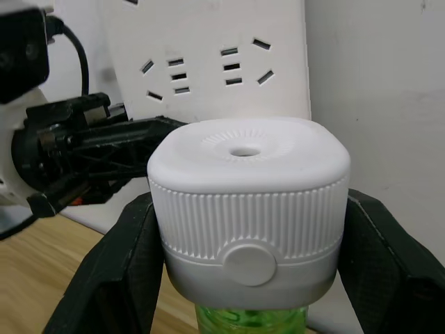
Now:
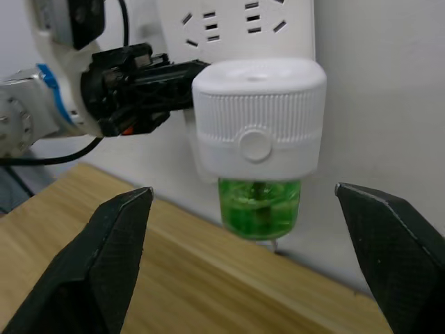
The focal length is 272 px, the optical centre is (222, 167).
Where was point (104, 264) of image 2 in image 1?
on the gripper
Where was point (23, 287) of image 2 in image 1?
out of view
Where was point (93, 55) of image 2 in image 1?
[28, 109]
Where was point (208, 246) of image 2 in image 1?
[188, 306]
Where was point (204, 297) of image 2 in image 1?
out of view
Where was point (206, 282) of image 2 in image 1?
out of view
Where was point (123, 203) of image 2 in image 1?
on the gripper
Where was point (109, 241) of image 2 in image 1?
on the gripper
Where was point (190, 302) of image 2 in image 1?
out of view
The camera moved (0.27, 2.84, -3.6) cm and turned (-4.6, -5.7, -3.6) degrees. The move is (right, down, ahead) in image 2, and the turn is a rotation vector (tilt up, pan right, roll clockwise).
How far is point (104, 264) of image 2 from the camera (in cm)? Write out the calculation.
Same point in image 1: it moves with the camera, so can't triangulate
Depth by eye ≈ 6.3 cm
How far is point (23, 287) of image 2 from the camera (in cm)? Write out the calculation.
Same point in image 1: out of view, so can't triangulate
Depth by eye ≈ 37.1 cm
